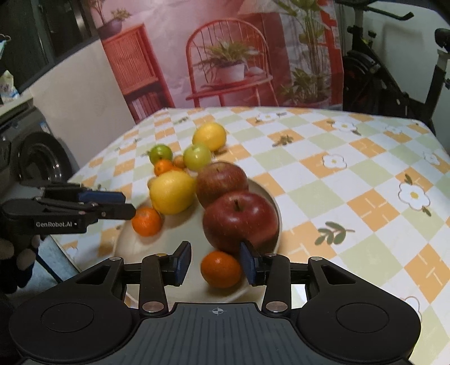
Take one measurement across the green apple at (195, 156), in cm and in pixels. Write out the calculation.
Actual size: about 4.6 cm
Opposite edges: (185, 164), (208, 148)
Size in pixels = sqrt((208 - 185)^2 + (164 - 148)^2) = 28 px
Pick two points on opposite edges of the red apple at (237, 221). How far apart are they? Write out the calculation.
Actual size: about 6.6 cm
Opposite edges: (203, 229), (276, 213)
Size in pixels = sqrt((276 - 203)^2 + (229 - 213)^2) = 75 px
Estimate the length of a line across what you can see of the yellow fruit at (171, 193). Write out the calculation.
Actual size: about 5.6 cm
Opposite edges: (171, 214), (172, 170)
Size in pixels = sqrt((172 - 171)^2 + (214 - 170)^2) = 44 px
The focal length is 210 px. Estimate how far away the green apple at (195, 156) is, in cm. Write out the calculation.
Distance = focal length * actual size / size in pixels = 210 * 4.6 / 28 = 34.5 cm
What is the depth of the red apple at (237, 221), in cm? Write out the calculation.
Distance = focal length * actual size / size in pixels = 210 * 6.6 / 75 = 18.5 cm
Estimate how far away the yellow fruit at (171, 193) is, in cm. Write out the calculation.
Distance = focal length * actual size / size in pixels = 210 * 5.6 / 44 = 26.7 cm
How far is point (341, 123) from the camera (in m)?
0.368
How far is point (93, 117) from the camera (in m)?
1.108
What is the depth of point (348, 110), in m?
1.113
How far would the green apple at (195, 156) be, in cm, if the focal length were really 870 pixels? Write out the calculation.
Distance = focal length * actual size / size in pixels = 870 * 4.6 / 28 = 142.9 cm
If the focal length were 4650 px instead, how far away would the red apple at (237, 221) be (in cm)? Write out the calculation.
Distance = focal length * actual size / size in pixels = 4650 * 6.6 / 75 = 409.2 cm
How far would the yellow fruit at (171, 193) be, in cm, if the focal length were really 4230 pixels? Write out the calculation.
Distance = focal length * actual size / size in pixels = 4230 * 5.6 / 44 = 538.4 cm
